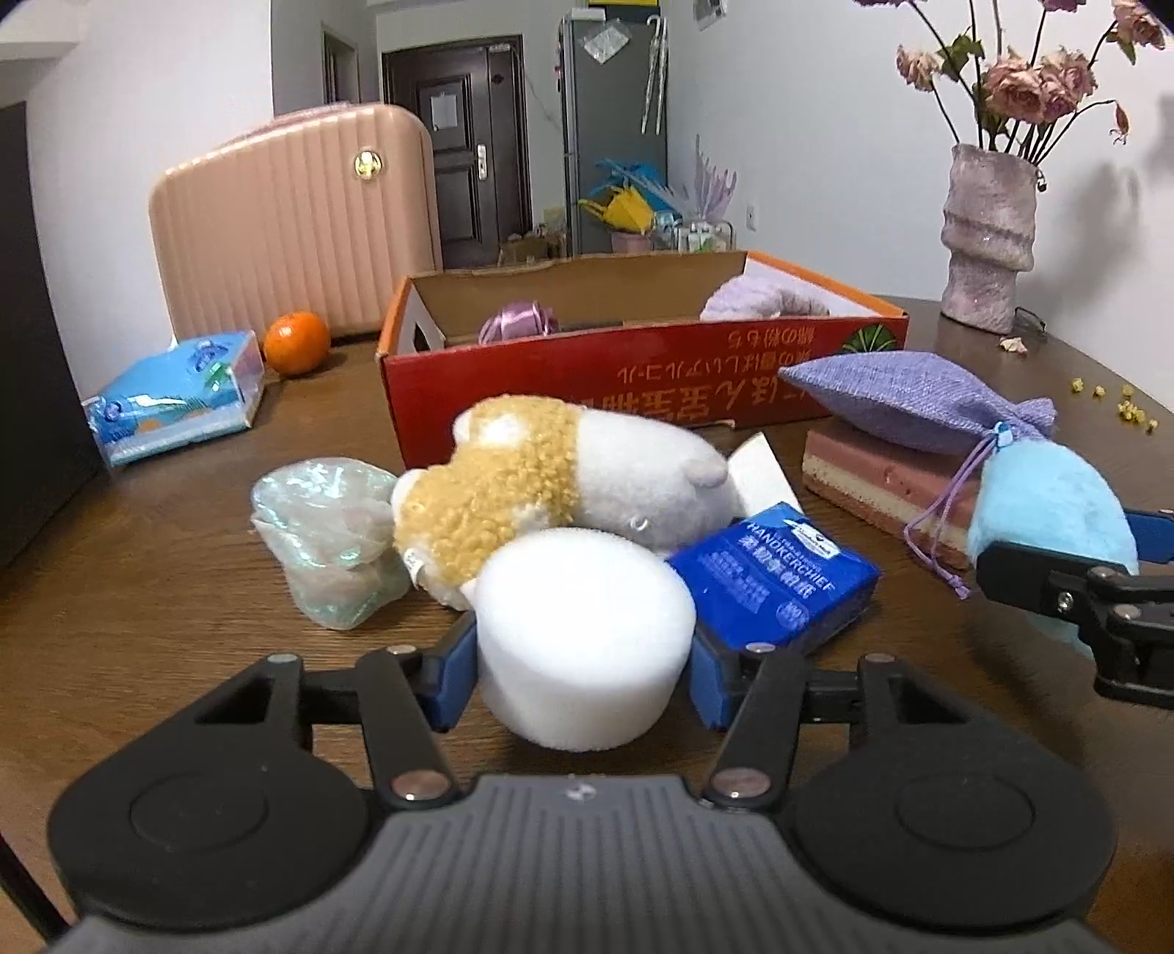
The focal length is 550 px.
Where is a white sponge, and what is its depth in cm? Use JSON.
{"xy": [585, 624], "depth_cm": 12.1}
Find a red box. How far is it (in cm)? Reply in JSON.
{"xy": [633, 346], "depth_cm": 27.0}
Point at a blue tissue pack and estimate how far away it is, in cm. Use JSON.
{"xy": [193, 392], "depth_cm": 32.0}
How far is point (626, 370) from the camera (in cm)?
27.8
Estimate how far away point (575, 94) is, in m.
2.369
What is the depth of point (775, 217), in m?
1.553
